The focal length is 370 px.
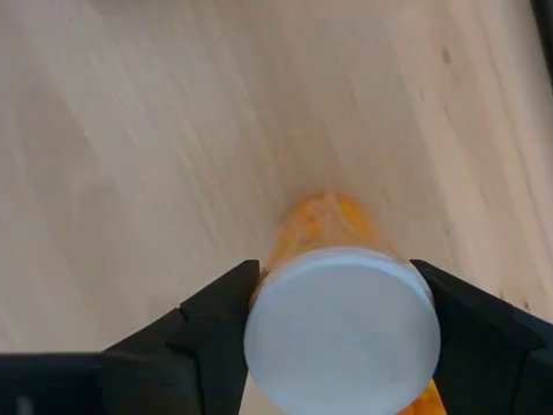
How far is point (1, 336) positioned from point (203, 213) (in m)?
0.109

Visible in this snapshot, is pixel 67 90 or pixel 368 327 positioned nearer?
pixel 368 327

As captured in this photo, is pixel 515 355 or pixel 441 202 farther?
pixel 441 202

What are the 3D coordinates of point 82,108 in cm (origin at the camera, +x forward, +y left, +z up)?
(14.5, 7.2, 3.7)

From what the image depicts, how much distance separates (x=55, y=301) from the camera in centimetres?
16.7

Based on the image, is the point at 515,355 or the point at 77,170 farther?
the point at 77,170

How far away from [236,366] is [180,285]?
0.086 m

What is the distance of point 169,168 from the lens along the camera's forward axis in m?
0.149

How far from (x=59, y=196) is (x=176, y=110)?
0.197 feet

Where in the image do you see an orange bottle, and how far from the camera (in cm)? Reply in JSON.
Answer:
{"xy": [339, 317], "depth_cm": 8.1}

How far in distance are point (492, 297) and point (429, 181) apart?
225 millimetres

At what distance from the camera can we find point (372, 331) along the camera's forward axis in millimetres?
81

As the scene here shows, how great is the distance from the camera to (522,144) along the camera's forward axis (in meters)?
0.272

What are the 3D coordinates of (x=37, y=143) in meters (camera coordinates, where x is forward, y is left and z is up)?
(0.149, 0.092, 0.025)

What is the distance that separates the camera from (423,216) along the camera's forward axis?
0.956 feet

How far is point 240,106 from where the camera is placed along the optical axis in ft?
0.462

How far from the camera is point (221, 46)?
13.6cm

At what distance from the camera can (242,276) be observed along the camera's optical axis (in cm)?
9.3
